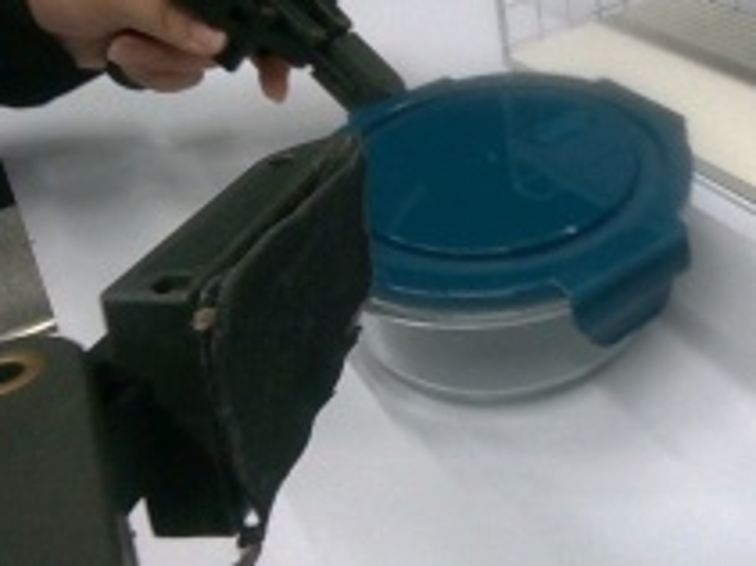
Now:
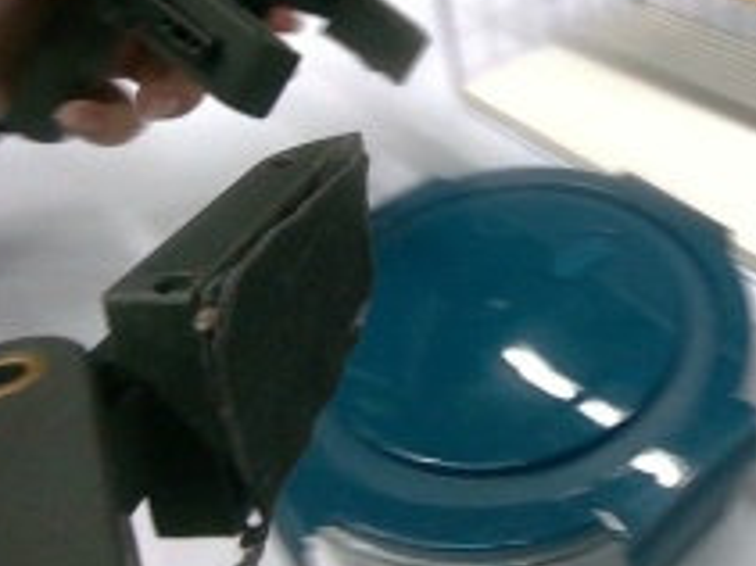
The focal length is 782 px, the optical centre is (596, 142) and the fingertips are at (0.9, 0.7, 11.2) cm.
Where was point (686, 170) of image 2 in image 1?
[712, 127]
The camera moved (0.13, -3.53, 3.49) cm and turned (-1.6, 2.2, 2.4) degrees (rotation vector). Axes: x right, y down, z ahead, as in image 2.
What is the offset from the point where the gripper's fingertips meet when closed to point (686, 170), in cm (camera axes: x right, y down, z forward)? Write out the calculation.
Same point in image 1: (712, 127)
Lens distortion: small
Corrected for the turn = (712, 127) rotated by (1.6, -2.2, -2.4) degrees = (680, 101)
Shift in y = 101 - 170 = -69 px
Pixels from centre = 101 - 142 = -41 px
Depth = (focal length * move down - pixels from centre * move ahead) / shift = (782 * (-3.53) - (-41) * 3.49) / (-69) = (-2760.46 - (-143.09)) / (-69) = -2617.37 / (-69) = 37.9 cm
Right of the camera = (x - centre x) * depth / focal length = (686 - 596) * 37.9 / 782 = 4.4 cm
Down from the camera = (y - centre y) * depth / focal length = (170 - 142) * 37.9 / 782 = 1.4 cm
From the fingertips = (right, down, depth) - fingertips = (4.4, 1.4, 37.9) - (0.9, 0.7, 11.2) = (3.5, 0.7, 26.7) cm
If I closed now, would that point be between the fingertips? no
